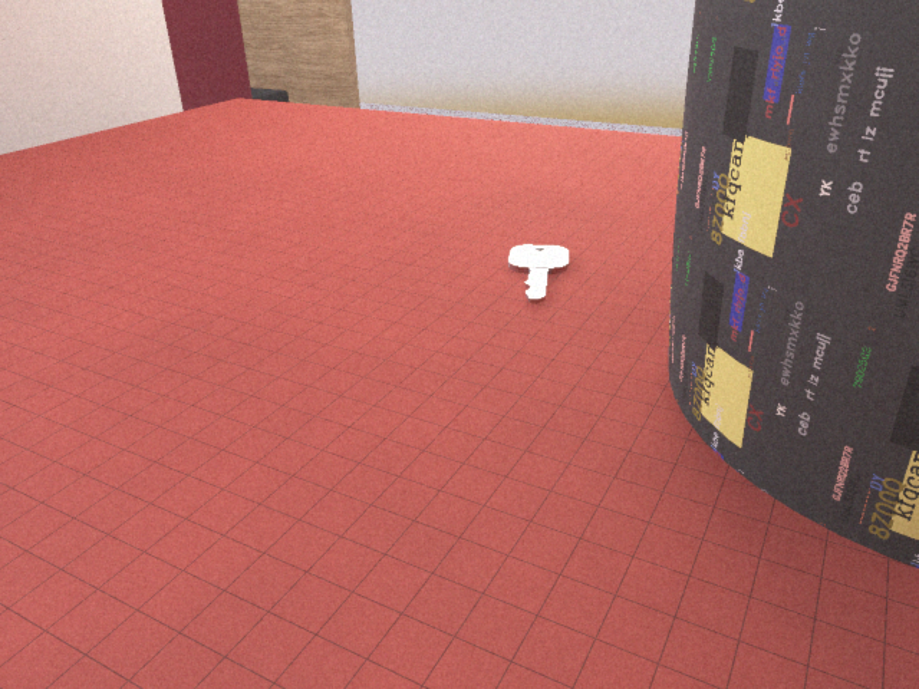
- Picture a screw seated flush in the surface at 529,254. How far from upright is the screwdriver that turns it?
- 1°
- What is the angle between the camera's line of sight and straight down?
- 62°
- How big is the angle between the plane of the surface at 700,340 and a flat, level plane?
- 86°
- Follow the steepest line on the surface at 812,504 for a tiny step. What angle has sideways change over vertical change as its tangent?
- 5°
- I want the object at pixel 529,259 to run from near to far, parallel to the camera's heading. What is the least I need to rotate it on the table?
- 9°
